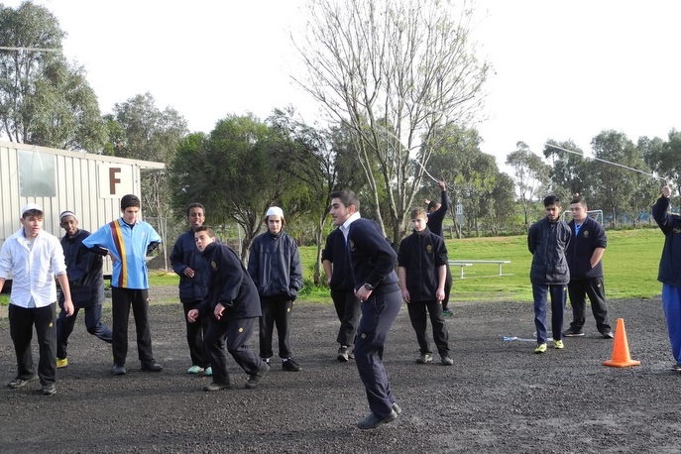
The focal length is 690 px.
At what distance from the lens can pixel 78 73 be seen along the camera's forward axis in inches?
1563

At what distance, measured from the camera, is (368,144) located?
61.1ft

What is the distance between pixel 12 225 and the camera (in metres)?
16.3

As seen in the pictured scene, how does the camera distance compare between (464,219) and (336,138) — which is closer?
(336,138)

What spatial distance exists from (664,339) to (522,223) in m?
54.9

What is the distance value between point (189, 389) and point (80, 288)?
2319 millimetres

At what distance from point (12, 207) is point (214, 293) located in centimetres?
1138

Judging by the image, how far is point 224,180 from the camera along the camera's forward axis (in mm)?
25062

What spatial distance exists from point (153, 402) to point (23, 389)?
1717mm

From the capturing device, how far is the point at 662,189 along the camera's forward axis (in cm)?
768

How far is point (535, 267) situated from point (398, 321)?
3.51 metres

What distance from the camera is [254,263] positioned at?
8156 millimetres

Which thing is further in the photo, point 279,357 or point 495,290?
point 495,290

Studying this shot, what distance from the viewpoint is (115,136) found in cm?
4703

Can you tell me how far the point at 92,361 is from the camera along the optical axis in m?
8.88

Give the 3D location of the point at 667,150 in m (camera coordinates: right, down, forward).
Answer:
(30.61, -7.19, 64.12)

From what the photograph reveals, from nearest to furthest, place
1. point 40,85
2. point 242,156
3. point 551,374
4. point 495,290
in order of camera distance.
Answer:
1. point 551,374
2. point 495,290
3. point 242,156
4. point 40,85

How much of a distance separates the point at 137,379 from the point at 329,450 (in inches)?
137

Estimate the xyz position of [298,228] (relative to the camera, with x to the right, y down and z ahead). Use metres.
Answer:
(-1.61, 0.06, 26.50)

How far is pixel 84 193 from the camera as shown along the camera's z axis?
17.7 m

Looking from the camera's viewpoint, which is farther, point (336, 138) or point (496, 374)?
point (336, 138)

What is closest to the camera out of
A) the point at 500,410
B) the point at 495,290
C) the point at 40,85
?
the point at 500,410

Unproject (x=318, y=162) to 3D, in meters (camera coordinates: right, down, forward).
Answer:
(-0.71, -2.13, 22.47)
